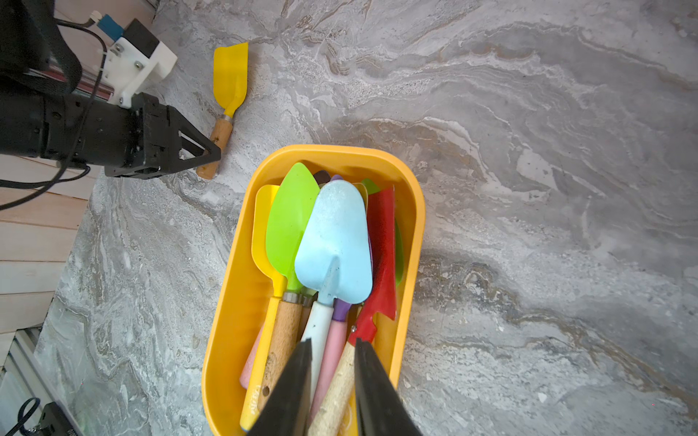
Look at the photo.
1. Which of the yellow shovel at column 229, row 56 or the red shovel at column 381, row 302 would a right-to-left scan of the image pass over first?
the red shovel
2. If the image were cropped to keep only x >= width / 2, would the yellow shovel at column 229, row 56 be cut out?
yes
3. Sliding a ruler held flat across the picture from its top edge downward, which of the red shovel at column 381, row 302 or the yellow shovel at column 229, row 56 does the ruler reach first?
the yellow shovel
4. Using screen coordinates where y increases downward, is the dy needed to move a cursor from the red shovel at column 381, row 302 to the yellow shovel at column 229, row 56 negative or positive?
negative
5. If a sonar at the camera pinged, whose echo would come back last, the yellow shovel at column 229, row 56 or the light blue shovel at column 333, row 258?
the yellow shovel
